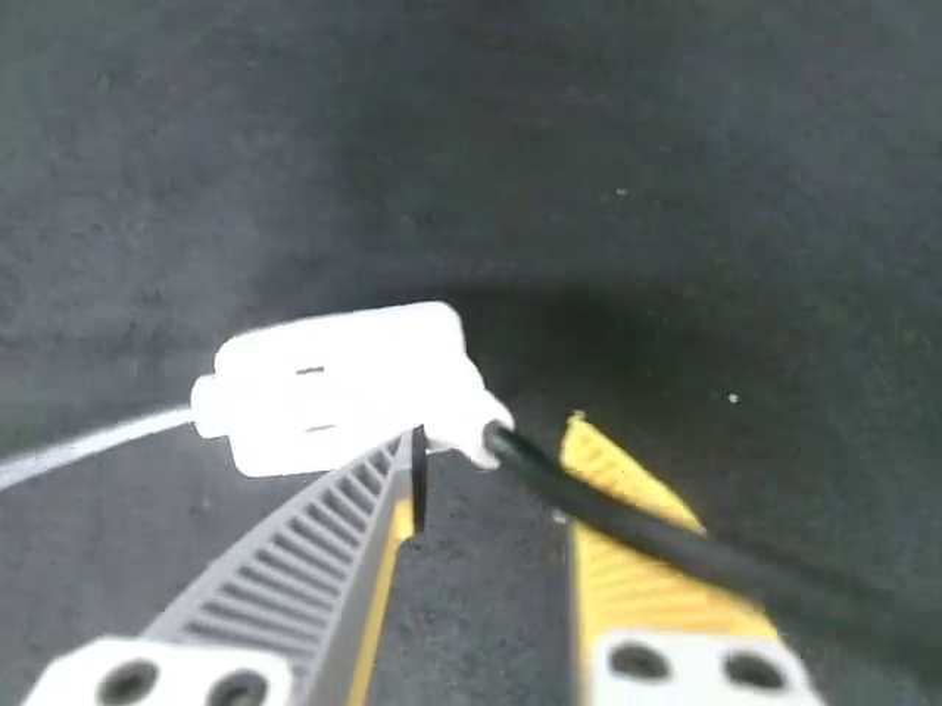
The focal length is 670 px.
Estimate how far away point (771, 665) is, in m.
0.074
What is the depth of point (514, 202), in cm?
14.9
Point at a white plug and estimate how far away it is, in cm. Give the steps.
Location: (305, 393)
Endpoints: (191, 395), (482, 383)
Span in the image = sqrt((482 - 191)**2 + (395 - 383)**2) = 291 px
True span ~ 6.0 cm
Depth = focal length * true span / span in the image = 670 * 6.0 / 291 = 13.8 cm
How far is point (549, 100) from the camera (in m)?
0.145
